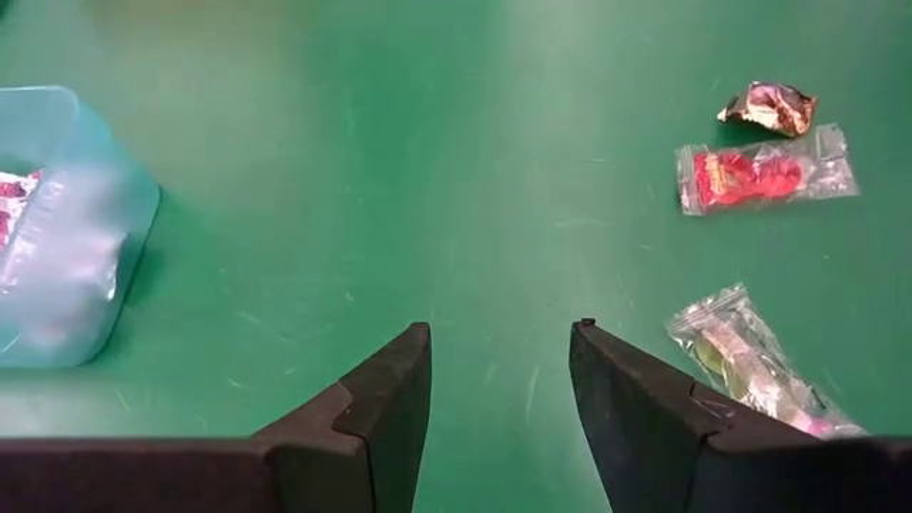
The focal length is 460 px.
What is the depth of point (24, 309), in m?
0.187
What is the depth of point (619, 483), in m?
0.081
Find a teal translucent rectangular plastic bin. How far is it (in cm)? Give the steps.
Position in the image: (77, 237)
Opposite edges: (79, 101), (79, 362)
Size in the image = 362 - 101 = 261 px
True size ≈ 12.2 cm
Depth = focal length × true size / size in the image = 460 × 12.2 / 261 = 21.5 cm
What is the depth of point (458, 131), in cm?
25.6
